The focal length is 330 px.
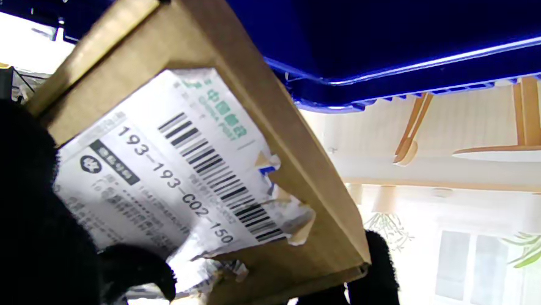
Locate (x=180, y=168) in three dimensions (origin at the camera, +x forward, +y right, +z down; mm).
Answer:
(93, -25, 5)

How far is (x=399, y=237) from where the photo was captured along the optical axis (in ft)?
1.783

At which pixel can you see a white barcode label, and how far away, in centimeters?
[180, 171], 9.3 centimeters

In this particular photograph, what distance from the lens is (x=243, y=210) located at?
101mm

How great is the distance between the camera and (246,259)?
11.4 cm

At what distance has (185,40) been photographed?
74mm

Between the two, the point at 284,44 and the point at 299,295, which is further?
the point at 284,44

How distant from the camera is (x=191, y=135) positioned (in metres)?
0.087

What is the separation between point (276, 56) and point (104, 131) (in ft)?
0.475

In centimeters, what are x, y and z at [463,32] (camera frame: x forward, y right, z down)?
(17.9, 9.6, -6.0)

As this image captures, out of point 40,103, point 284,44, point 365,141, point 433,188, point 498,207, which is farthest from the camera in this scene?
point 365,141

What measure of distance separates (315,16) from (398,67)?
0.067 m

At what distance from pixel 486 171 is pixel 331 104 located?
0.390 metres

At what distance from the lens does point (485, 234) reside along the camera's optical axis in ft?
1.570

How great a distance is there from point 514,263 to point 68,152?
538mm

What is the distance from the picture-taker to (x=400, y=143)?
24.03 inches

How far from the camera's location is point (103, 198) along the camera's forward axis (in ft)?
0.322

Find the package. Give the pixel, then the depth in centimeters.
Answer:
(205, 147), 8.9 centimeters

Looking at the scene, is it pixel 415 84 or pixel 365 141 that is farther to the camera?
pixel 365 141
